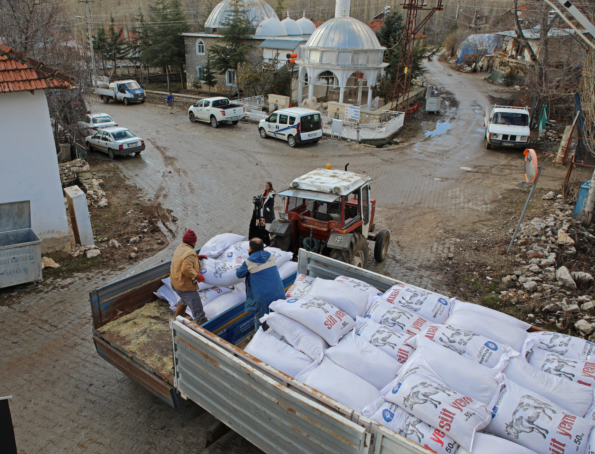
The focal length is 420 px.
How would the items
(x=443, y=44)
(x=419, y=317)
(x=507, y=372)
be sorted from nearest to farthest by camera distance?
(x=507, y=372) < (x=419, y=317) < (x=443, y=44)

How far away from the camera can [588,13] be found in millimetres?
15148

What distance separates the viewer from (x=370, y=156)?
1814cm

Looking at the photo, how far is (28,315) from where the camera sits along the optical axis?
23.2ft

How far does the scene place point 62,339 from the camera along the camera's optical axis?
6.47 metres

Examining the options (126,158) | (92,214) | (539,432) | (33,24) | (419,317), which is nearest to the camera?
(539,432)

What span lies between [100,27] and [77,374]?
4018 cm

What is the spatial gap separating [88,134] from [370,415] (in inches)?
681

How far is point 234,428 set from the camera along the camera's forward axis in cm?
390

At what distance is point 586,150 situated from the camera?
41.0 ft

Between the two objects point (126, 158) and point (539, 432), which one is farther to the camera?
point (126, 158)

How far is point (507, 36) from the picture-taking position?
25125mm

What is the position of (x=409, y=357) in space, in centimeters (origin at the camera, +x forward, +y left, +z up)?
(406, -108, -125)

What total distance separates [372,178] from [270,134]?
6.70 metres

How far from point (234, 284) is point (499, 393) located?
360 cm

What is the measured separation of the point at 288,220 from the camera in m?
8.05

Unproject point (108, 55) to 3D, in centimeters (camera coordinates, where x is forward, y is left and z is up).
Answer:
(3675, 1642, 1488)

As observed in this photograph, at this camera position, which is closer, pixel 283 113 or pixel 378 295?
pixel 378 295

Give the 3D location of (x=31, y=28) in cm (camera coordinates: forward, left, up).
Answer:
(1387, 873, 651)

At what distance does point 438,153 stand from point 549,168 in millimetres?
4225

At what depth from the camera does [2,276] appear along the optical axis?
7.48m

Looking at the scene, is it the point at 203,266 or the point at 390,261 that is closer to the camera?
the point at 203,266

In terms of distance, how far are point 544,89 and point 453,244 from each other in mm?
13459
